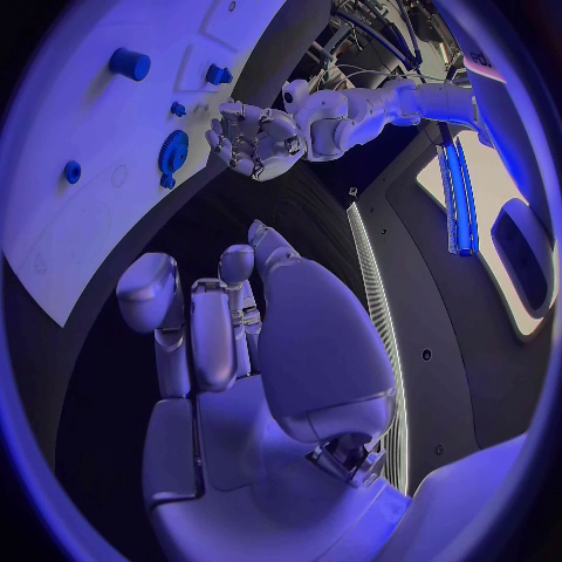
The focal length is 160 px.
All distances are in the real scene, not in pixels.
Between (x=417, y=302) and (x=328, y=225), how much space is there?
4.018 feet

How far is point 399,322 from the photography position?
1221 millimetres

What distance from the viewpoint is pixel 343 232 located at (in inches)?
82.94

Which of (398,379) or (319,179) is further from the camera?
(319,179)

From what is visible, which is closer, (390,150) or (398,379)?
(398,379)

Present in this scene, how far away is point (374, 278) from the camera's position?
169.3 cm

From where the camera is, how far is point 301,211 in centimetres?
156.2

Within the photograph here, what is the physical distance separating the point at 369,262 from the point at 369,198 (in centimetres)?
114.0

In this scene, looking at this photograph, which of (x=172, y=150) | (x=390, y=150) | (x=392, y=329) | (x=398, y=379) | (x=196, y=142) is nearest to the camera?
(x=172, y=150)

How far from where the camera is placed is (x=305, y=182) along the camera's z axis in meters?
2.053

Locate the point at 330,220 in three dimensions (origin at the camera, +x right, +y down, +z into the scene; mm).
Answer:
(718, -635, 1964)

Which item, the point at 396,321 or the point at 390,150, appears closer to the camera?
the point at 396,321

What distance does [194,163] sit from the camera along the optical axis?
0.277 metres

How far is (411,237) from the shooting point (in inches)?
55.25

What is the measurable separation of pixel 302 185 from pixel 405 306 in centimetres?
165.9

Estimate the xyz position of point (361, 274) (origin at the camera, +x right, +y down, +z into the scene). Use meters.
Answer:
(1.101, -0.061, 1.881)

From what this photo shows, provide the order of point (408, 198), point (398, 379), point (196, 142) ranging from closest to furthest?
point (196, 142)
point (398, 379)
point (408, 198)

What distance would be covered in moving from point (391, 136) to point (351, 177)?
99.5cm

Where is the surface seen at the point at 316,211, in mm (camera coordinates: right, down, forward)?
(489, -676, 1818)

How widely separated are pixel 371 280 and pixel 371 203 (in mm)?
1217

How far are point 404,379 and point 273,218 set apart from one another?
155.4 cm

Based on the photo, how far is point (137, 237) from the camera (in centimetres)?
21.5

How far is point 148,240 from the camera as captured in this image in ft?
0.850
